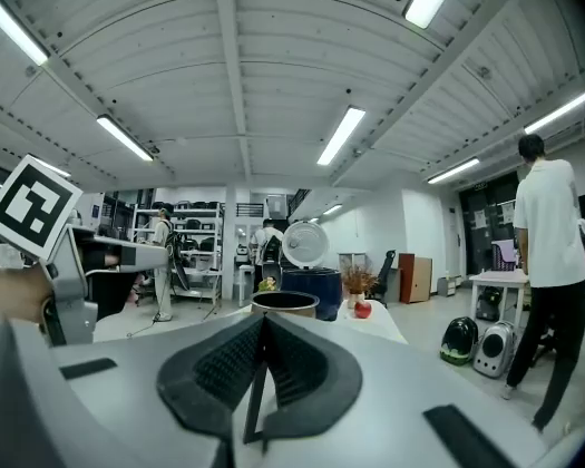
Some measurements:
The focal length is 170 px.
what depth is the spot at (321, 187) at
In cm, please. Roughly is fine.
402 cm.
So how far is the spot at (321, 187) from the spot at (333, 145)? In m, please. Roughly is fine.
1.93 m.
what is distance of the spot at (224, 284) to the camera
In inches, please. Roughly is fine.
131 in.
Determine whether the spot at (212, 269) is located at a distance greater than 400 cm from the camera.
Nope.
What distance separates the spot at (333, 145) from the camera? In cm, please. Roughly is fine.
209 cm.
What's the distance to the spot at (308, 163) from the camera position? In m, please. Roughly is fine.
3.36 m.
